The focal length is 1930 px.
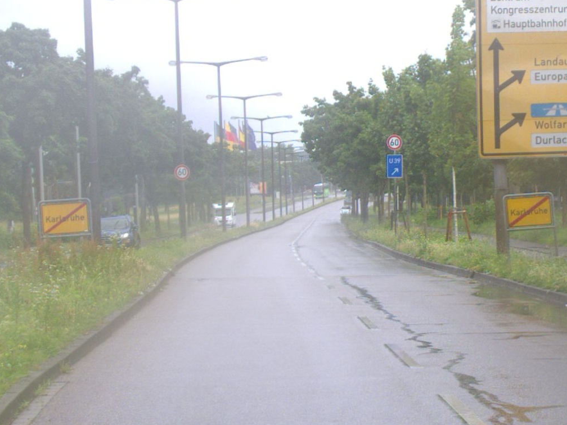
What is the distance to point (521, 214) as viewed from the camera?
38510 mm

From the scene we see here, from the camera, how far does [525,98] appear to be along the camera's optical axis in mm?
43678

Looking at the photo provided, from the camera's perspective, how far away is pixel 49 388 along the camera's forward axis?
51.6ft

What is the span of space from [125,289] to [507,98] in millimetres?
17087

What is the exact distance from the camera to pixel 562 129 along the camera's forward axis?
43.5 meters

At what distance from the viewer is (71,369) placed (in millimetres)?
17563

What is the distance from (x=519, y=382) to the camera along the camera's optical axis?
38.5 m

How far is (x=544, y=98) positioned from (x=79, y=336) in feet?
83.7

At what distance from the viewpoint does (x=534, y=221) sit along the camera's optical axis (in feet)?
127

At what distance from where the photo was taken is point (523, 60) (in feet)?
144

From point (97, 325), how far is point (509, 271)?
1854 centimetres

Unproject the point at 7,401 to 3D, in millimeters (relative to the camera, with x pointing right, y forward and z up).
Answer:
(-1970, 13767, -1343)

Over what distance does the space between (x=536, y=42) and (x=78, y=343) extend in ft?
86.3

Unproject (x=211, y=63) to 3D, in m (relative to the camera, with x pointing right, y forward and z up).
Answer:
(-1.39, 37.21, 2.86)

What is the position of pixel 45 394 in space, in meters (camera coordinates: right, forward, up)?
(-1.84, 14.94, -1.41)

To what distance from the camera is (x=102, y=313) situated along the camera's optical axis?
2330 cm
